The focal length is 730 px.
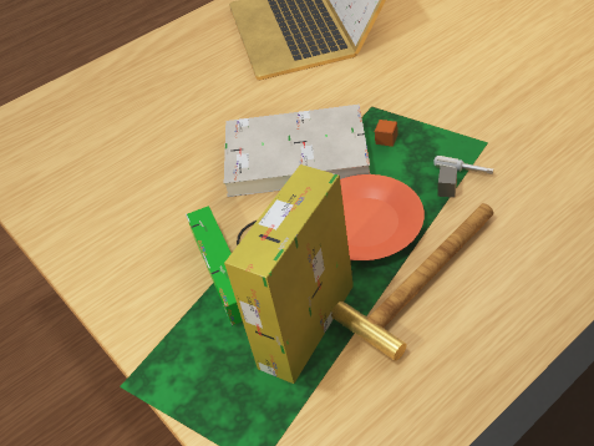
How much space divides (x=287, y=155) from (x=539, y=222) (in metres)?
0.422

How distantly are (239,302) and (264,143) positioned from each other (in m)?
0.441

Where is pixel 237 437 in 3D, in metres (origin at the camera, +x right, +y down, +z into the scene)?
(-0.073, 0.265, 0.918)

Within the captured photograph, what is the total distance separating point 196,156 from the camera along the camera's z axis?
130.0 cm

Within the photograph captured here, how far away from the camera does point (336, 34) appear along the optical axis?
4.890ft

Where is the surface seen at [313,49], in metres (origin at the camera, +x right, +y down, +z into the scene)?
(0.033, -0.348, 1.463)

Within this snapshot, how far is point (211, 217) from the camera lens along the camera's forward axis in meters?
1.124

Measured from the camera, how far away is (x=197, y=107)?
4.586ft

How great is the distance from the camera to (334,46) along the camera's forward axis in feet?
4.790

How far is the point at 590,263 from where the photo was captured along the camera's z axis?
102.4 centimetres

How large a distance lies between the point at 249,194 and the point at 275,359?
0.361 metres

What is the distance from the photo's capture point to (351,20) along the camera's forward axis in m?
1.467

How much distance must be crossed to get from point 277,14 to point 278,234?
0.865 m

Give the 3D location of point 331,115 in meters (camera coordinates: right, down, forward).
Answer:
(0.061, -0.189, 1.279)

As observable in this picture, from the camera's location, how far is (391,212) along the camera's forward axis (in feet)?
3.735

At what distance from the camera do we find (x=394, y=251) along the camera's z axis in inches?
41.93
